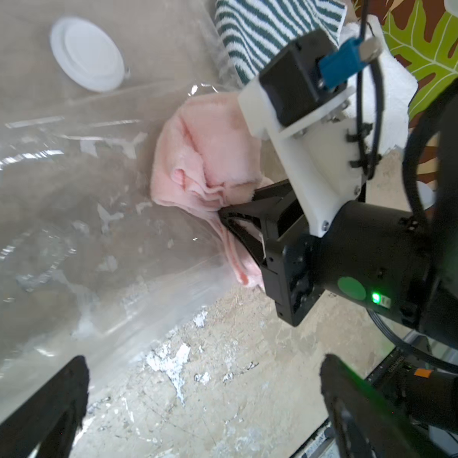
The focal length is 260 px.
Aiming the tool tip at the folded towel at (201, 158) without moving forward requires 0.2 inches left and 1.6 inches up.
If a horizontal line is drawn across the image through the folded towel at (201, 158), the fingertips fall below it.
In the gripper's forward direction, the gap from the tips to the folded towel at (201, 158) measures 5.7 inches.
